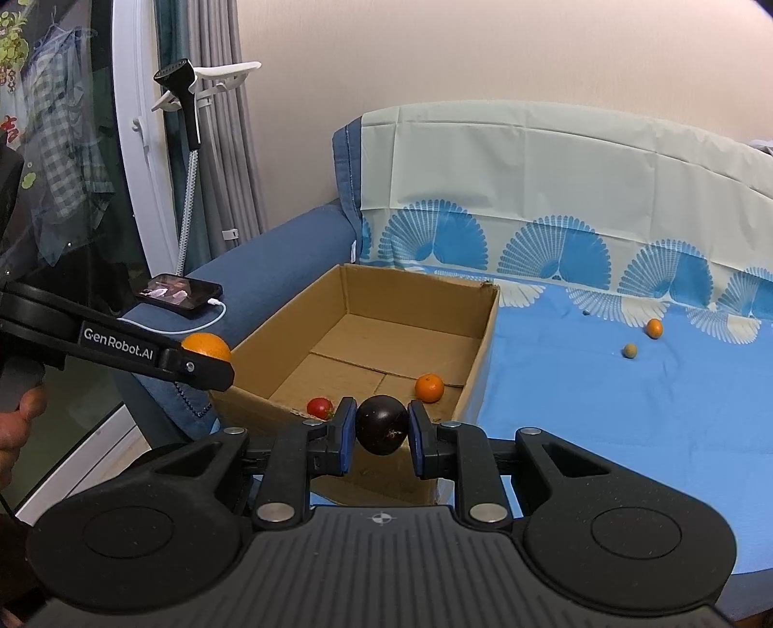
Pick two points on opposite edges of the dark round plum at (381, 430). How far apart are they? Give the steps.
Real size ≈ 2.2 cm
Edges: (381, 395), (381, 455)
Size in pixels = 455 − 395 = 60 px
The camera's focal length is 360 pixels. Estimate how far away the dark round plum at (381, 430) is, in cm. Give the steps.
Distance from the camera = focal length × real size / size in pixels = 360 × 2.2 / 60 = 13.2 cm
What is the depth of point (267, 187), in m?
1.167
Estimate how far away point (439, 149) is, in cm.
75.2
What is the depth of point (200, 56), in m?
0.785
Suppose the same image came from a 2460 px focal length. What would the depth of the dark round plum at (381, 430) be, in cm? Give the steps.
Distance from the camera = focal length × real size / size in pixels = 2460 × 2.2 / 60 = 90.2 cm
